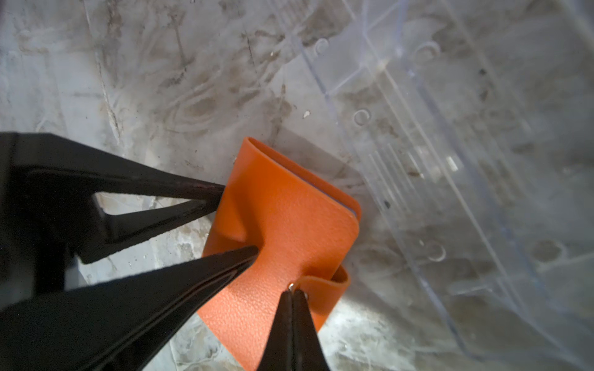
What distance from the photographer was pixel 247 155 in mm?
108

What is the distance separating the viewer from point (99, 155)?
0.086 meters

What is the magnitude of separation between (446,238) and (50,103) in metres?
0.366

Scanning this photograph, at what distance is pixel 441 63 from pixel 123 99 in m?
0.214

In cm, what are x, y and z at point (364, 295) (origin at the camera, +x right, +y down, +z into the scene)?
(3.5, 5.1, 10.2)

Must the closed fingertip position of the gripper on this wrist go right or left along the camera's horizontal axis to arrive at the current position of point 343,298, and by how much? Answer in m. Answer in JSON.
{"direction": "right", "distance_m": 0.027}

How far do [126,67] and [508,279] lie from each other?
0.259m

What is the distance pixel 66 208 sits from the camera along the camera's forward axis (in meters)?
0.084

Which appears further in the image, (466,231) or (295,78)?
(295,78)

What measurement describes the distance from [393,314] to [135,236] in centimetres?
13.5

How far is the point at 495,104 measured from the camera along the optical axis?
0.248 ft

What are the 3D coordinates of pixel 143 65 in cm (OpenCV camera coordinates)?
(-11.1, -8.2, 15.4)

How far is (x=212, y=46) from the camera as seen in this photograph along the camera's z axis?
0.126 meters

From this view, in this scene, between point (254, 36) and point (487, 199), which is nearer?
point (487, 199)

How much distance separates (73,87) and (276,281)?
26.1 centimetres

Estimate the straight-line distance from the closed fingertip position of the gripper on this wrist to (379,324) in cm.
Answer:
4.5

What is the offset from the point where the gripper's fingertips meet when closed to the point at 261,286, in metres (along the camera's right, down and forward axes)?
(-0.015, -0.001, 0.013)

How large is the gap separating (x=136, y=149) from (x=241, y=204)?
4.73 inches

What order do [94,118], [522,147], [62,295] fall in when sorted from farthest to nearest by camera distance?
[94,118], [522,147], [62,295]

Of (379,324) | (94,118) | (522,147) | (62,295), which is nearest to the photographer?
(62,295)

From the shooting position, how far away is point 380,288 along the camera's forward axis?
99 millimetres

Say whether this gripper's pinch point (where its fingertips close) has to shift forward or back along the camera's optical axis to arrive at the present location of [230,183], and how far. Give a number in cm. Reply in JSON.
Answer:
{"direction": "forward", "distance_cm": 2.1}

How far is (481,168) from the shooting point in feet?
0.259

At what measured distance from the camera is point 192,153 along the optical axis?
14.2 cm

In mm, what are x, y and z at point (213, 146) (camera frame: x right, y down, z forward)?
(-52, -23, 134)

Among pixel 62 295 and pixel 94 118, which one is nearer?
pixel 62 295

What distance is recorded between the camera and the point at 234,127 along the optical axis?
12.5 cm
